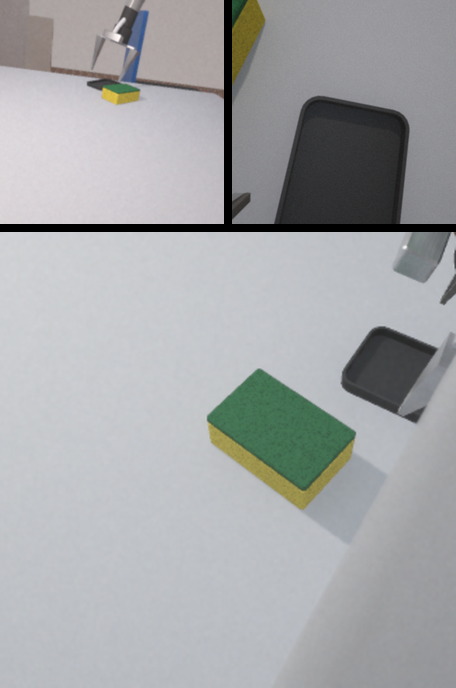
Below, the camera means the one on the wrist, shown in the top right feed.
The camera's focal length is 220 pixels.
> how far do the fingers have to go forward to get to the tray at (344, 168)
Estimated 36 millimeters.
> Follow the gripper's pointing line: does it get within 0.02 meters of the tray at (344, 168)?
yep
